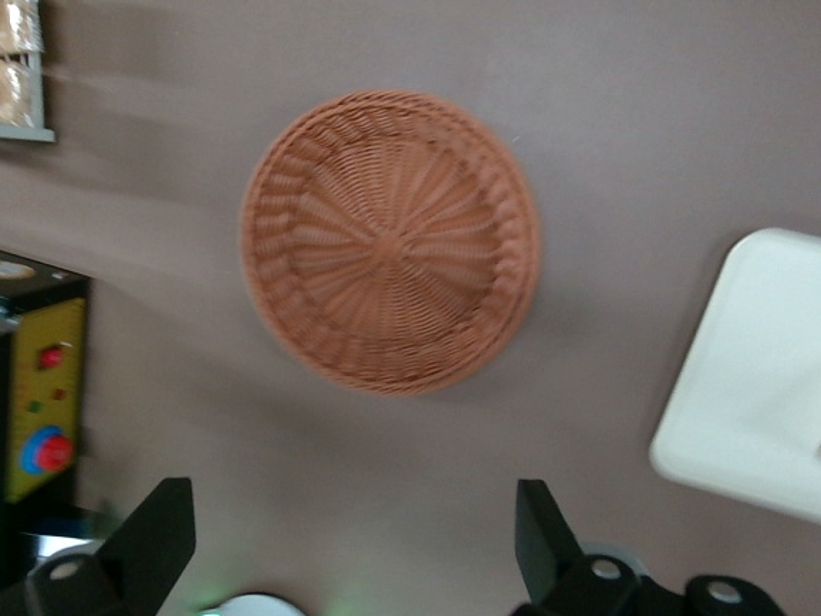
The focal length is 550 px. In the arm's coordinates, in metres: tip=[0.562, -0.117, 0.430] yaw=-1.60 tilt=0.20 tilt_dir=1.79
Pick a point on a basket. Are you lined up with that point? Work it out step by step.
Basket: at (389, 239)
Going straight down, the gripper lands at: (465, 276)
Error right in the picture ≈ -0.077 m
Error up in the picture ≈ 0.037 m
Picture right, in the arm's axes = (cos(yaw), sin(yaw)) = (cos(-1.60), sin(-1.60)) = (-0.029, -1.000)
Picture up, in the arm's axes = (-sin(yaw), cos(yaw)) = (1.000, -0.029)
Move = error right * picture right + error up * picture up = -0.077 * (-0.029, -1.000) + 0.037 * (1.000, -0.029) = (0.039, 0.076) m
Goal = tip + move = (0.562, -0.117) + (0.039, 0.076) = (0.601, -0.041) m
Distance to move = sqrt(0.039^2 + 0.076^2) = 0.085 m
Lined up (within 0.02 m)? 0.085 >= 0.02, so no
